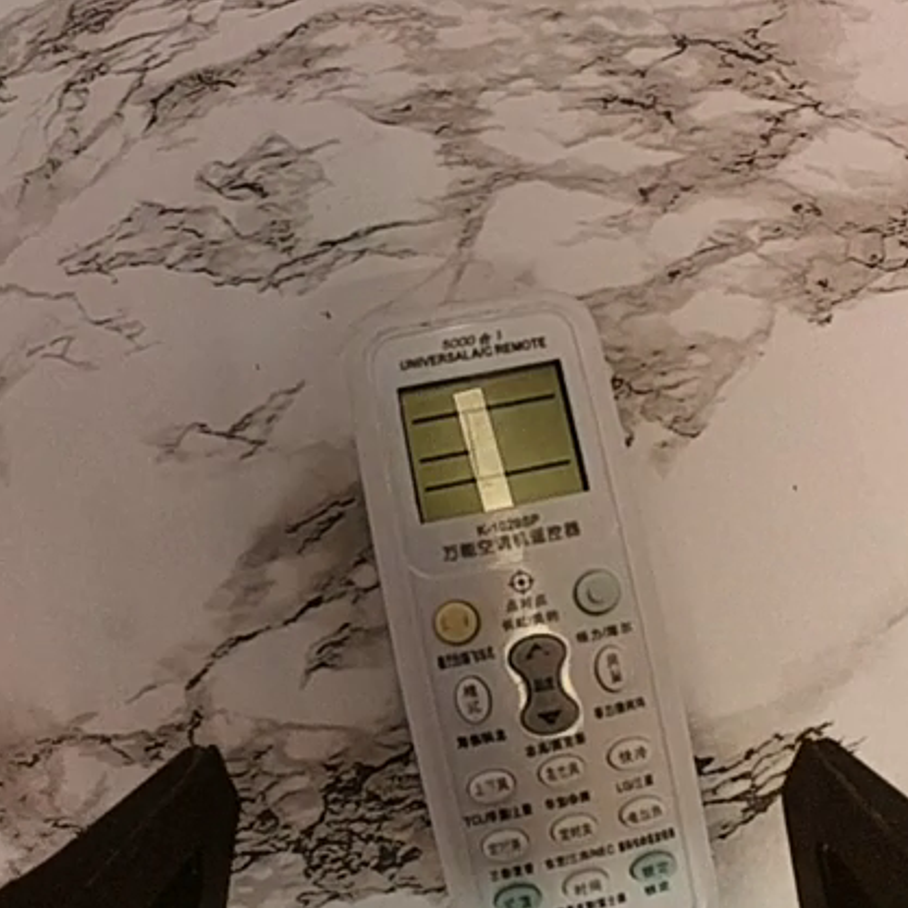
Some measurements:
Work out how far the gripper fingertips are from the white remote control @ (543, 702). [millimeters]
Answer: 28
